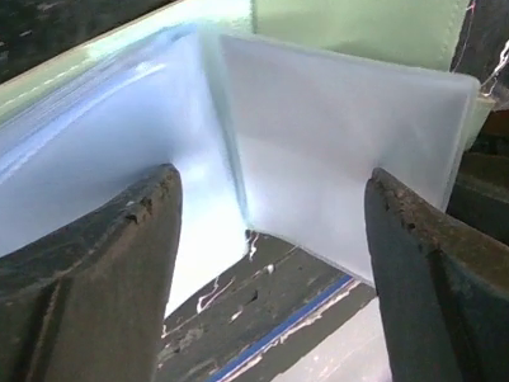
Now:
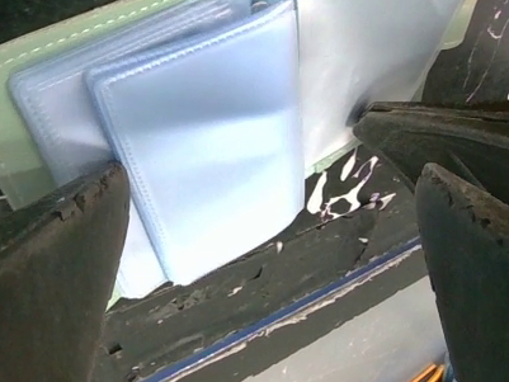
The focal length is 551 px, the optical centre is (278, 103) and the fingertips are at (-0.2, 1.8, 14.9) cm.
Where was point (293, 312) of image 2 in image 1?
[307, 314]
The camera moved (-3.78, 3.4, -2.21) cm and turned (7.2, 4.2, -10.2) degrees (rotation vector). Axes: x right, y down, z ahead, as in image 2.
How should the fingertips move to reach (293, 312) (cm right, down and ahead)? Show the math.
Same point in image 1: (307, 314)
Lens distortion: small
With the camera's turn undone = (307, 314) rotated by (-7.2, -4.2, 10.2) degrees = (221, 396)
Parallax in y = 396 - 312 = 84 px
Pixels from centre = 396 - 103 = 293 px
Depth = (focal length * move down - pixels from centre * move ahead) / parallax = (551 * 3.4 - 293 * (-2.21)) / 84 = (1873.4 - (-647.53)) / 84 = 2520.93 / 84 = 30.0 cm
Right of the camera = (x - centre x) * depth / focal length = (293 - 278) * 30.0 / 551 = 0.8 cm
Down from the camera = (y - centre y) * depth / focal length = (312 - 103) * 30.0 / 551 = 11.4 cm
Offset = (right, down, depth) - fingertips = (0.8, 11.4, 30.0) - (-0.2, 1.8, 14.9) = (1.0, 9.6, 15.1) cm
Between the fingers? no
